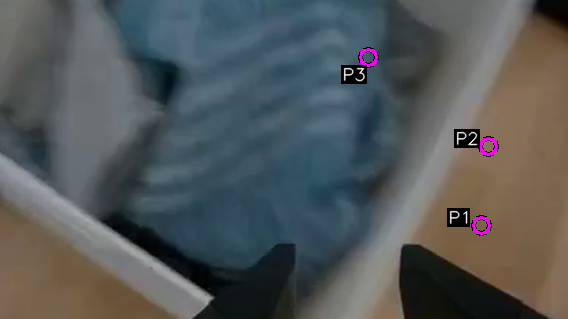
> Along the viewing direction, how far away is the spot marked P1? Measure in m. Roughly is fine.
0.46 m
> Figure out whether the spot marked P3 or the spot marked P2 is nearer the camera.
the spot marked P3
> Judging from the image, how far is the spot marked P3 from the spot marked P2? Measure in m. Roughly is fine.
0.28 m
